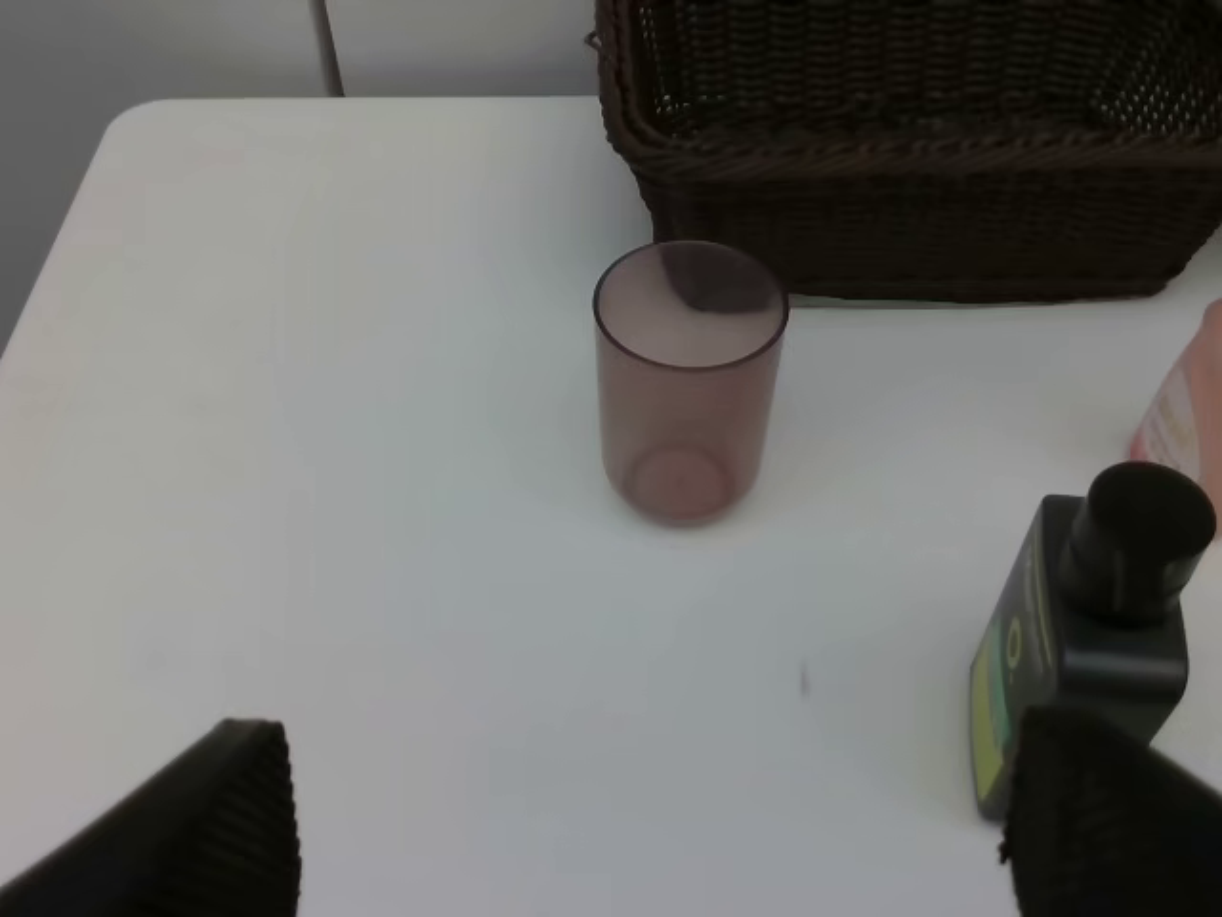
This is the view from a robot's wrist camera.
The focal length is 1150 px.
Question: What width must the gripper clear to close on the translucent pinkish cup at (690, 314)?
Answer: 62 mm.

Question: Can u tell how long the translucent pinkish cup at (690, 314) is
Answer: 109 mm.

